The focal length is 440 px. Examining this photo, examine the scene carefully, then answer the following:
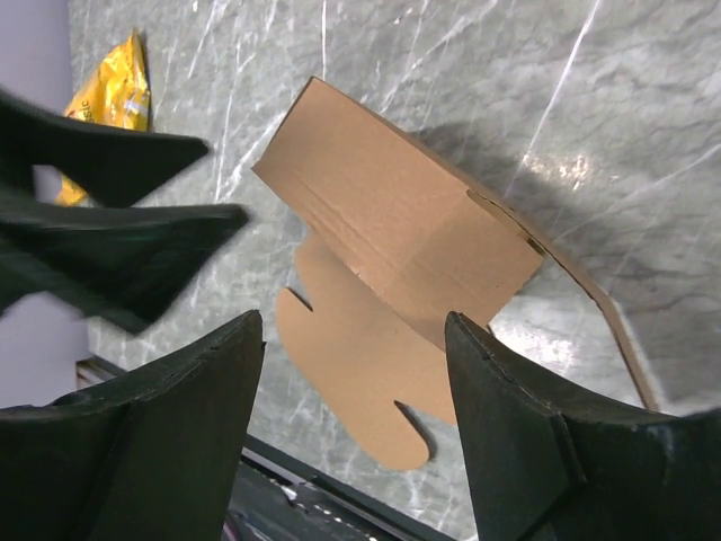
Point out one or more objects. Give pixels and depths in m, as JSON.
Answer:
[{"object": "box", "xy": [394, 237], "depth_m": 0.190}]

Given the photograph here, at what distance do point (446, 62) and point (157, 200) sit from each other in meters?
0.387

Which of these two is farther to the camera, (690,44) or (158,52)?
(158,52)

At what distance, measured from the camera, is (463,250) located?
6.99 inches

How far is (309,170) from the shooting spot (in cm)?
21.6

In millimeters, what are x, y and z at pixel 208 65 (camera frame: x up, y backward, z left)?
(202, -439, 160)

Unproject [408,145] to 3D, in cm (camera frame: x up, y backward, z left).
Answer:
(5.3, -19.2, -1.7)

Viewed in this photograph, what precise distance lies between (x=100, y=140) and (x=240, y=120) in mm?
180

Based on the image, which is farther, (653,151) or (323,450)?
(323,450)

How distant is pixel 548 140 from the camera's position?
0.251 meters

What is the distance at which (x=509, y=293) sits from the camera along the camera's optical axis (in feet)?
0.556

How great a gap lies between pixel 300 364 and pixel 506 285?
0.863ft

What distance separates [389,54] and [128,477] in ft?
1.012

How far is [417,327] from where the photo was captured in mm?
181

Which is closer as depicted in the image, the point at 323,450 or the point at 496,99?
the point at 496,99

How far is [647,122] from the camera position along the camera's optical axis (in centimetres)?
22.2

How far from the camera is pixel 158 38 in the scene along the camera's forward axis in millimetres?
492

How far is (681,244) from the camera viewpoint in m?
0.218
